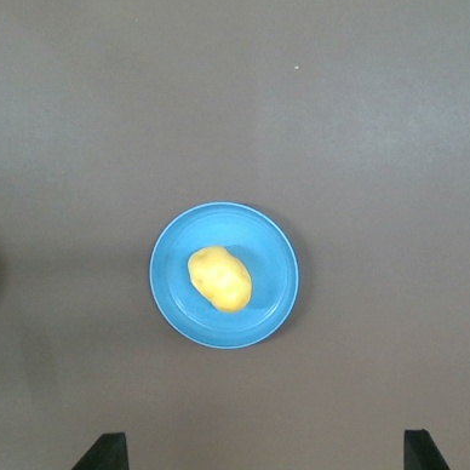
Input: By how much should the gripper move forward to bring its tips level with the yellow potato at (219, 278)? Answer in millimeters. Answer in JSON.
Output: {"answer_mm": 414}
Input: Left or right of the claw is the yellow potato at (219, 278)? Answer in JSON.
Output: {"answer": "left"}
